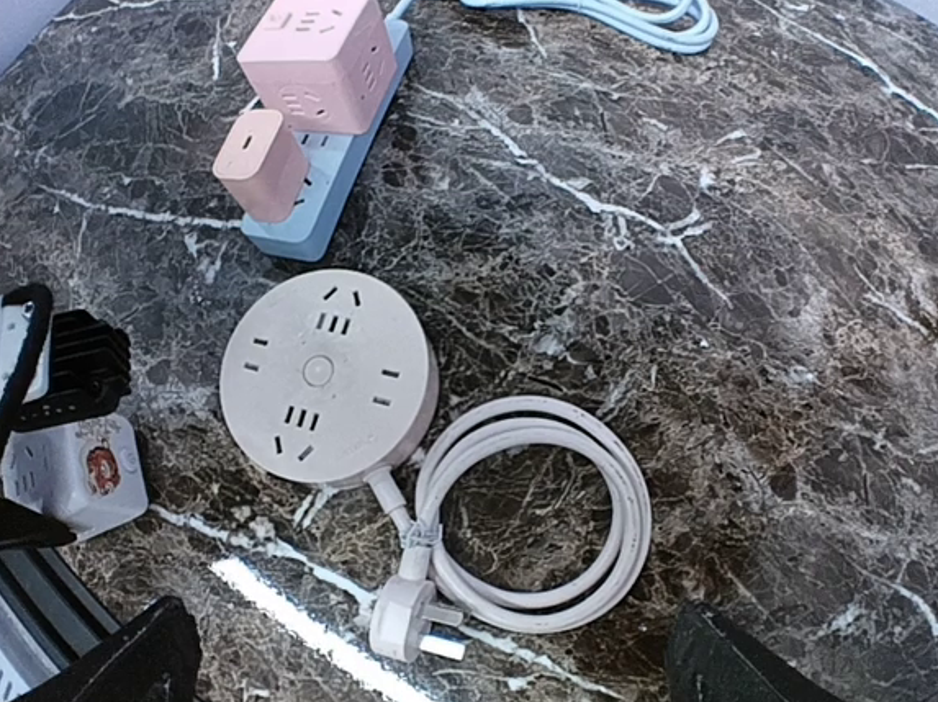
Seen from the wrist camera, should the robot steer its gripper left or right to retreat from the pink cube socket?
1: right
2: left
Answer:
1
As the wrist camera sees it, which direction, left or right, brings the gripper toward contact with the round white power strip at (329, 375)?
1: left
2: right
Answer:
1
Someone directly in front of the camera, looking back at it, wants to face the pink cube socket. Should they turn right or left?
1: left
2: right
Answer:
2
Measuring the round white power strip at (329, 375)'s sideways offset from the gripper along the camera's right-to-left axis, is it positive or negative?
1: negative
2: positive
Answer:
2
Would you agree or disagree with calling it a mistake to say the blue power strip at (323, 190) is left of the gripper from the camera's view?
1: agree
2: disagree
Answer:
2
